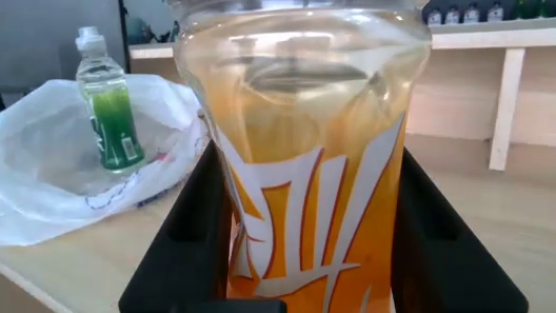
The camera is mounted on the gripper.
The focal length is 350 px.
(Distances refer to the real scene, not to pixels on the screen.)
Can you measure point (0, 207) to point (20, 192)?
28 mm

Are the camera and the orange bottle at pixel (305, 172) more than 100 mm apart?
No

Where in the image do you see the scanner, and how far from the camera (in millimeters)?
I can't spot any scanner.

